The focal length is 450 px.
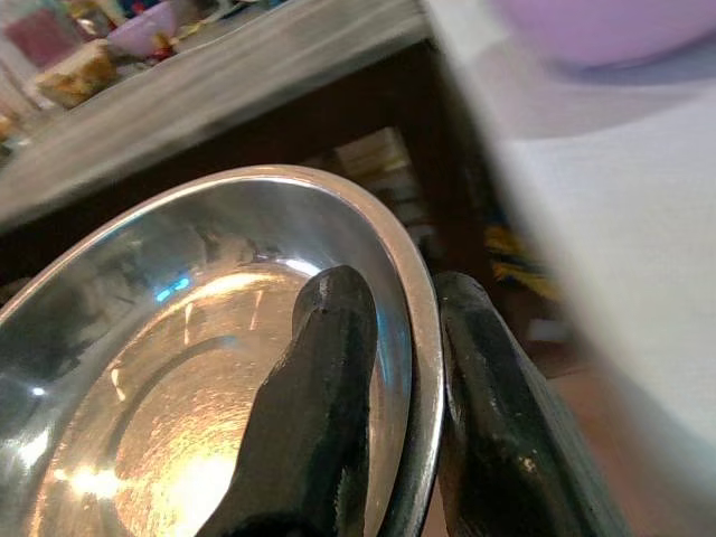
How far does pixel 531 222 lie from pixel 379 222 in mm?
72

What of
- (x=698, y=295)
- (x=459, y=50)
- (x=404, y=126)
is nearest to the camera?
(x=698, y=295)

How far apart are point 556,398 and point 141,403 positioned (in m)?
0.138

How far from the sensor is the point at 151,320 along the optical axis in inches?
6.75

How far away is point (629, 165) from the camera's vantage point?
6.15 inches

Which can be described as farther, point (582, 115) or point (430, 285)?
point (582, 115)

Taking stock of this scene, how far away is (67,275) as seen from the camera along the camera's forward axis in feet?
0.519

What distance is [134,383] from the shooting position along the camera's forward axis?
0.524 feet

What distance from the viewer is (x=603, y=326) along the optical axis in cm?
11.8

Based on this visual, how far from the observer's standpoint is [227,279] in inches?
6.66

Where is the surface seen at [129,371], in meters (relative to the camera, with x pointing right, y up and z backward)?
(-0.082, -0.040, -0.163)

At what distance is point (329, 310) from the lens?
0.079 m

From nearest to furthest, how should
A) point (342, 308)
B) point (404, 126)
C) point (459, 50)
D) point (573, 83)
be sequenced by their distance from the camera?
point (342, 308)
point (573, 83)
point (459, 50)
point (404, 126)

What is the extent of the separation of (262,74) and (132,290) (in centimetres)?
37.9

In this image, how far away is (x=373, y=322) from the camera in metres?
0.082

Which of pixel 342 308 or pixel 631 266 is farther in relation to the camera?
pixel 631 266

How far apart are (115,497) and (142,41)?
0.913 metres

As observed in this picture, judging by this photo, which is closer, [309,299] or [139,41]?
[309,299]

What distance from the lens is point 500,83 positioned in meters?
0.241

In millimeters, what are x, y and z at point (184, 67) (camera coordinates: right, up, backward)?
(-282, 318, -744)

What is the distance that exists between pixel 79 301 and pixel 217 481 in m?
0.085

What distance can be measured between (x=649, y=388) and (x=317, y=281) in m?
0.079

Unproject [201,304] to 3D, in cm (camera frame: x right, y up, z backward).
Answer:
(-5.7, -1.6, -16.8)
